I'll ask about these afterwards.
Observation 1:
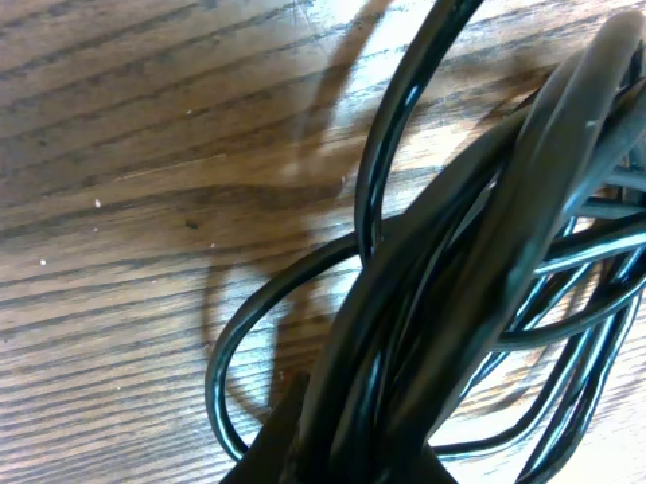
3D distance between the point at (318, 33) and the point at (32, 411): 11.9 cm.
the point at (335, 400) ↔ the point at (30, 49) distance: 8.6 cm.
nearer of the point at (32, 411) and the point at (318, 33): The point at (318, 33).
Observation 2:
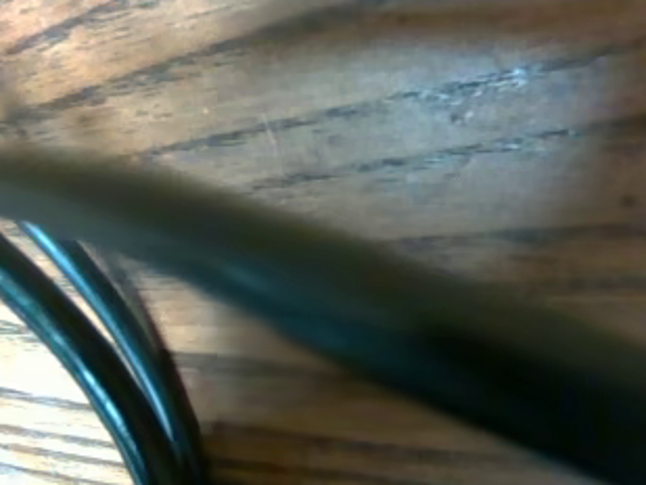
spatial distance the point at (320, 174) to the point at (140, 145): 2.2 cm.
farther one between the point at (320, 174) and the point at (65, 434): The point at (65, 434).
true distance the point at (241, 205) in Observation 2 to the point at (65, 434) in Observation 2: 5.1 cm.
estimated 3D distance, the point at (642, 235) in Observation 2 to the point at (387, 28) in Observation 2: 2.9 cm.
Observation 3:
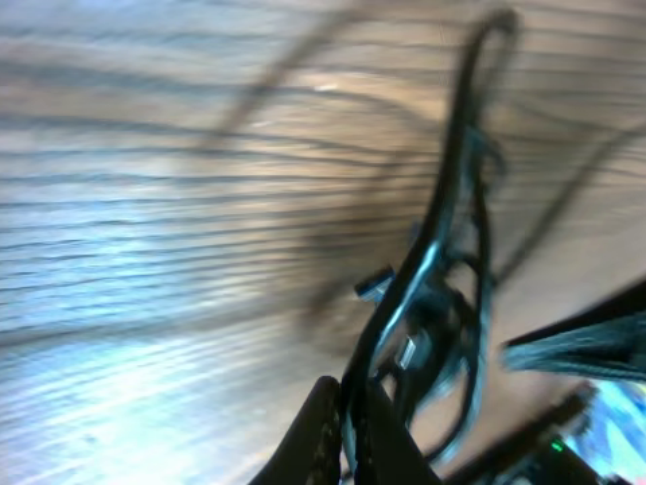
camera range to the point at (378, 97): 12.6 cm.
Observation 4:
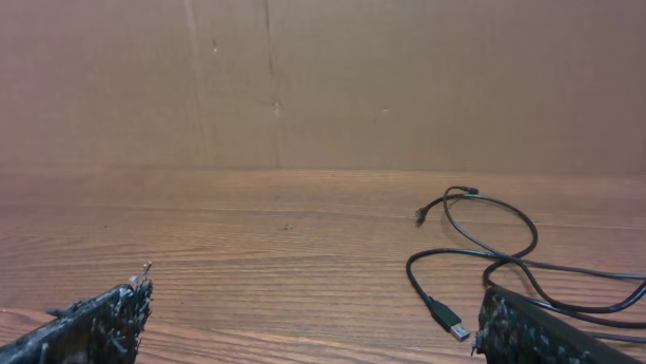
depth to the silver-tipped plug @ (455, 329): 30.5 cm.
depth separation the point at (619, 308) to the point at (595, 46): 18.7 cm.
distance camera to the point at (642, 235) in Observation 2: 6.4 cm.
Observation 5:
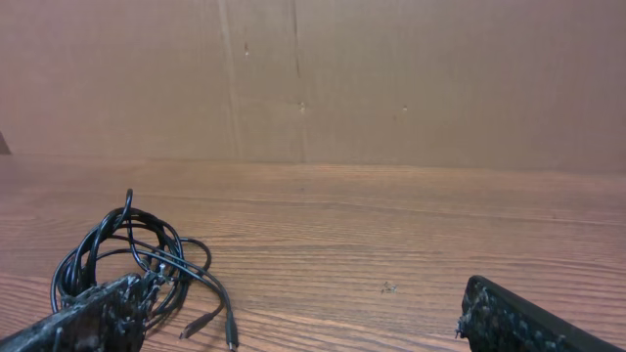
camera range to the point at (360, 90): 56.9 cm.
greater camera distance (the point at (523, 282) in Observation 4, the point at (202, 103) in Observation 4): The point at (202, 103) in Observation 4.
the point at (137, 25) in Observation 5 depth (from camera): 61.5 cm.
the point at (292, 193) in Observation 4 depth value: 56.6 cm.
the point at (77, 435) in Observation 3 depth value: 13.5 cm.
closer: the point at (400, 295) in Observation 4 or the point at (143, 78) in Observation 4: The point at (400, 295) in Observation 4.
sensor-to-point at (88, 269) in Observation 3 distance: 10.8 cm.
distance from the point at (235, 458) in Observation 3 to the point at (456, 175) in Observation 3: 15.0 cm.
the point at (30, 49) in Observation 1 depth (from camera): 8.6 cm.
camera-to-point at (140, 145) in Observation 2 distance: 7.8 cm.
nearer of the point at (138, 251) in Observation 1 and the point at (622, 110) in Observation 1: The point at (622, 110) in Observation 1.
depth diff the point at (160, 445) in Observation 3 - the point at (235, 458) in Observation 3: -3.2 cm.
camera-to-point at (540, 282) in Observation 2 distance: 6.9 cm.
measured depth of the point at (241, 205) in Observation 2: 7.6 cm.
